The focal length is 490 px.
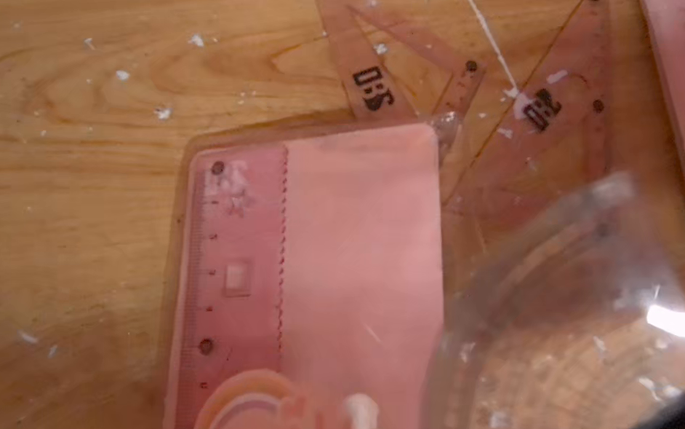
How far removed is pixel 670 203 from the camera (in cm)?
18.5

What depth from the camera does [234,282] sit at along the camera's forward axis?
150 mm

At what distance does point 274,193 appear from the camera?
6.35 inches

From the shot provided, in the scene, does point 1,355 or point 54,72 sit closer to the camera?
point 1,355

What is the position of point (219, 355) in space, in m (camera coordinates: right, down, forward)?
(-0.036, 0.039, 0.143)

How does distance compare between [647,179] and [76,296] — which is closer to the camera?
[76,296]

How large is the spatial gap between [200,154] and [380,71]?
70 mm

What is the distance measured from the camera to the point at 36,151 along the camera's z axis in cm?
15.6

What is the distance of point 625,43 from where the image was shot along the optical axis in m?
0.206

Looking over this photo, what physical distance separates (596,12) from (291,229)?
0.513 ft

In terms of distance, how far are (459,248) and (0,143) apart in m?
0.146

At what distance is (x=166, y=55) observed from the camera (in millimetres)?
172

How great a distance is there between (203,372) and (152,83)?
0.089 m

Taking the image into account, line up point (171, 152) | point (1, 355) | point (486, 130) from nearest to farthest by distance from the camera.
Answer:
point (1, 355), point (171, 152), point (486, 130)

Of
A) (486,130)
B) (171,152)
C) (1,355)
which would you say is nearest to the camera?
(1,355)

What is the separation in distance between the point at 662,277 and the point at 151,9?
0.662 ft

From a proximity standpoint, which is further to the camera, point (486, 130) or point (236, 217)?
point (486, 130)

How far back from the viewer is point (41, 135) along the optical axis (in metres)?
0.157

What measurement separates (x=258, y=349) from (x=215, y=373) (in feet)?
0.045

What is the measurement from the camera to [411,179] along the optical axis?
17.0cm

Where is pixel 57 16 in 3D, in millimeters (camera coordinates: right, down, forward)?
(-92, -59, 171)

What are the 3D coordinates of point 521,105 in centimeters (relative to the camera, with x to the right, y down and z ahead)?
(6.8, -3.8, 18.8)

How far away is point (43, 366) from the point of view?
0.136 meters
